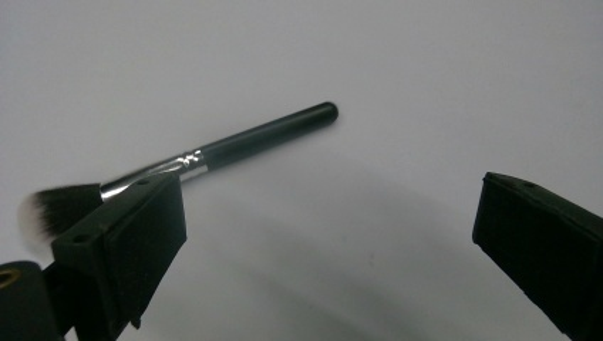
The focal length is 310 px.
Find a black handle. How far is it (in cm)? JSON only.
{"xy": [238, 147], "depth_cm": 14.8}
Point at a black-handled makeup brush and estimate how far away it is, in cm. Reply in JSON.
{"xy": [56, 208], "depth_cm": 12.9}
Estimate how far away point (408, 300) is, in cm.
12.7
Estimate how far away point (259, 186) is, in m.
0.150
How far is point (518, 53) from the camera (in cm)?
21.2
